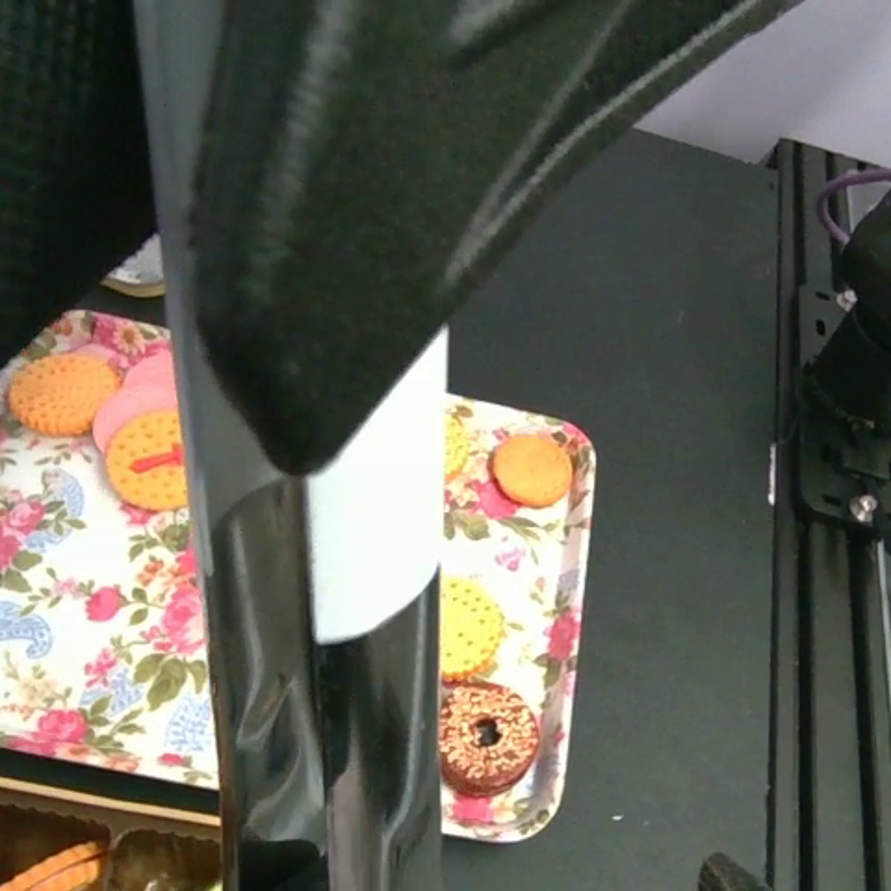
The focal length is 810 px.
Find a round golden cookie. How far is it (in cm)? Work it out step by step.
Pixel: (145, 459)
Opposite edges: (140, 416), (150, 509)
Size in pixels = √((150 − 140)² + (509 − 416)²) = 94 px
Actual size ≈ 4.5 cm
Depth = focal length × actual size ÷ size in pixels = 810 × 4.5 ÷ 94 = 38.8 cm
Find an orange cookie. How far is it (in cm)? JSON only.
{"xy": [64, 385], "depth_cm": 38.5}
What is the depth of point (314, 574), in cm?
6.0
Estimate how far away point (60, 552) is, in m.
0.34
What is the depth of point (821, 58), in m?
0.64
